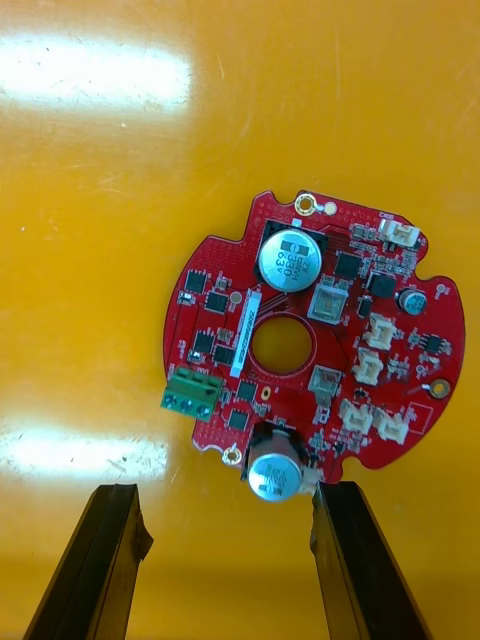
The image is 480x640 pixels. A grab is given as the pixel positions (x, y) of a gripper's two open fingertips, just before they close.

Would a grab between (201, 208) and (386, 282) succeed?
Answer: Yes

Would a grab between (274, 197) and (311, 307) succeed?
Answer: Yes

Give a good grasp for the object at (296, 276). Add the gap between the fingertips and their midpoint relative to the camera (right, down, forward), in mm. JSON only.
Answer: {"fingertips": [[228, 287], [349, 223]], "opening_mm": 38, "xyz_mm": [16, -15, 110]}

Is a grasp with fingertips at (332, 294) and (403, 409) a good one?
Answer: No

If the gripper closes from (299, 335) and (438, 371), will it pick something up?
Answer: Yes

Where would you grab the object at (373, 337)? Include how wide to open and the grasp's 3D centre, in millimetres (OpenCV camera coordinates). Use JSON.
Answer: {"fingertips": [[323, 333], [418, 360]], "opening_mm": 29, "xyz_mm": [42, 11, 116]}

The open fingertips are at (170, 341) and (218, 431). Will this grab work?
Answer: Yes

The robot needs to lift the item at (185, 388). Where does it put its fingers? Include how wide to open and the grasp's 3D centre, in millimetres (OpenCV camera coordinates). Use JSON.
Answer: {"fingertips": [[180, 429], [211, 345]], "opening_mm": 31, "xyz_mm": [-11, 24, 123]}

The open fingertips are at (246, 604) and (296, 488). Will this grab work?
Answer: No

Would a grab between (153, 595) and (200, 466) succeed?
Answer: No

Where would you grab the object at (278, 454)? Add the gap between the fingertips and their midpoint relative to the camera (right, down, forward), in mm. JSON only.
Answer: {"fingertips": [[216, 451], [336, 454]], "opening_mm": 38, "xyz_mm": [14, 45, 124]}

